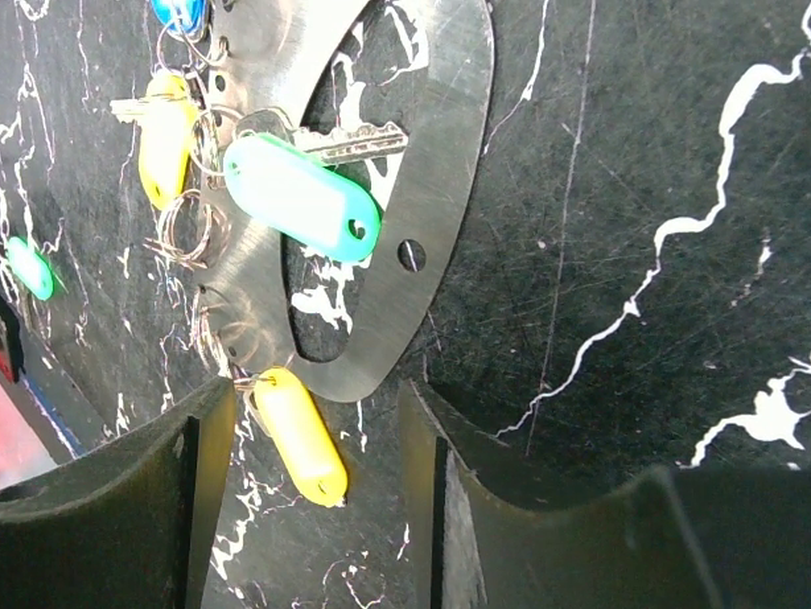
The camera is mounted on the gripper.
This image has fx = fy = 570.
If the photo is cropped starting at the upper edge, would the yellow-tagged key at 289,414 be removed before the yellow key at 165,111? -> no
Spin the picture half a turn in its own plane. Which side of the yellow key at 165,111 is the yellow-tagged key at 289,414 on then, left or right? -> left
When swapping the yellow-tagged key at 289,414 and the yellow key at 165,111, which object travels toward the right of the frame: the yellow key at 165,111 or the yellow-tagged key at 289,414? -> the yellow key
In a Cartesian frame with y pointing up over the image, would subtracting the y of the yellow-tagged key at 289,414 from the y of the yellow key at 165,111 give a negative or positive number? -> positive
